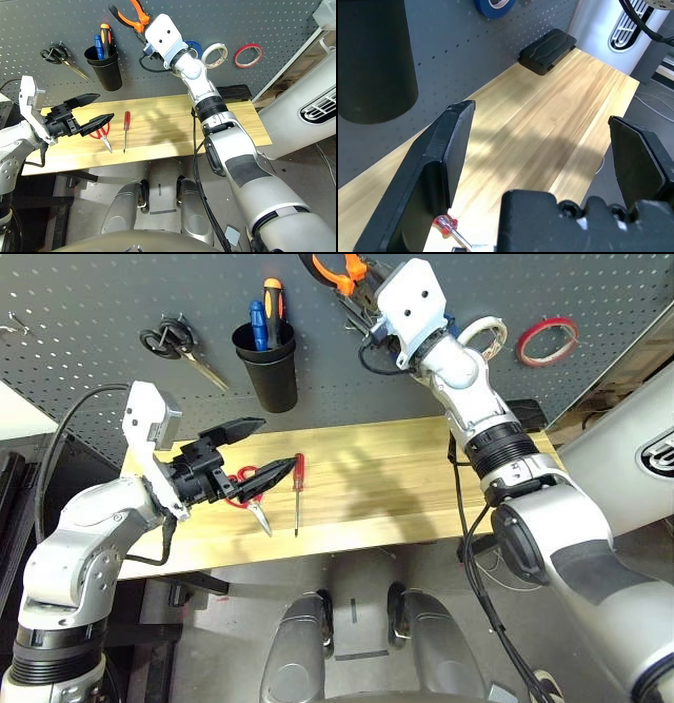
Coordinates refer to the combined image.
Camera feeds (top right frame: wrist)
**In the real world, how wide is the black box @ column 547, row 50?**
Around 82 mm, I'd say.

